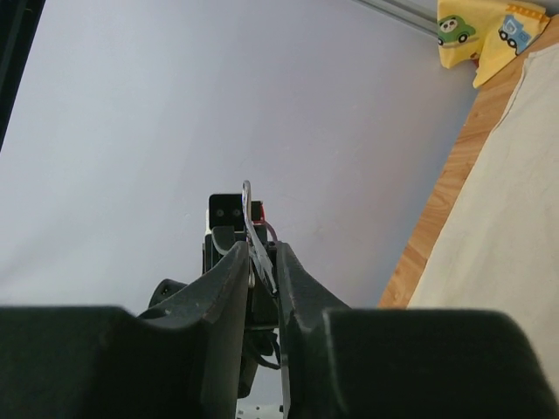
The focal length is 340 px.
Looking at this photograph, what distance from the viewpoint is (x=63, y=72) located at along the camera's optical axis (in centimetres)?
75.2

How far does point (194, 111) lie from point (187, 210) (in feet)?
0.74

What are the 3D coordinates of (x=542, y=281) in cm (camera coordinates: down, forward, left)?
(7.8, 35.3, -28.0)

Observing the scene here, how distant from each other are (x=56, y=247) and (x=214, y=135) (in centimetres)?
46.8

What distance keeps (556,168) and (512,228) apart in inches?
3.37

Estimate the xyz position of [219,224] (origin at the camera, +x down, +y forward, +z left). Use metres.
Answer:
(0.019, 0.366, 0.061)

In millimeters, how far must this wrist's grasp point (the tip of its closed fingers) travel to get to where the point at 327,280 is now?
685

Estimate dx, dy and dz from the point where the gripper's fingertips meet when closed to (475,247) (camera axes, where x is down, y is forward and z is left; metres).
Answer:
(0.038, 0.334, -0.291)

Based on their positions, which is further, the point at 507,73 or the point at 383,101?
the point at 383,101

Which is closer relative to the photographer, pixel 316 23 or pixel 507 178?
pixel 507 178

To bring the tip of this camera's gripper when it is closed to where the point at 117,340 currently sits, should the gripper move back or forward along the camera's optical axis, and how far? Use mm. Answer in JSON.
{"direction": "back", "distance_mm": 109}

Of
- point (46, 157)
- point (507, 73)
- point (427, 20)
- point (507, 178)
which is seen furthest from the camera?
point (46, 157)

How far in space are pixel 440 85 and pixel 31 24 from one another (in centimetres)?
249.2

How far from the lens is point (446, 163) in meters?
0.70

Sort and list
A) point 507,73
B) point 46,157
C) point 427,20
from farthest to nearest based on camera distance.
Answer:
point 46,157, point 427,20, point 507,73

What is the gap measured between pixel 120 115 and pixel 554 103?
79.4 cm

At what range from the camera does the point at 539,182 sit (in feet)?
1.37

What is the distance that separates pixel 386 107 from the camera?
0.75 meters

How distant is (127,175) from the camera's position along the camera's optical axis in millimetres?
781

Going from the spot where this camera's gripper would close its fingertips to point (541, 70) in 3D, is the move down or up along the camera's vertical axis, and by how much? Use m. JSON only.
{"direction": "up", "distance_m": 0.227}

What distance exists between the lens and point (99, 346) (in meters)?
0.04

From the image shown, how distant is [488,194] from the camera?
1.656 feet

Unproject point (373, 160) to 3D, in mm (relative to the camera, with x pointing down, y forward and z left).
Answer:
(-107, 767, -218)

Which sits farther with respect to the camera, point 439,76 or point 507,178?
point 439,76

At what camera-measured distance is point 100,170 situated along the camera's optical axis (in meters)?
0.78

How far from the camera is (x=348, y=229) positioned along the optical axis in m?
0.79

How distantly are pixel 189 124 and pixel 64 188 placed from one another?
13.05 inches
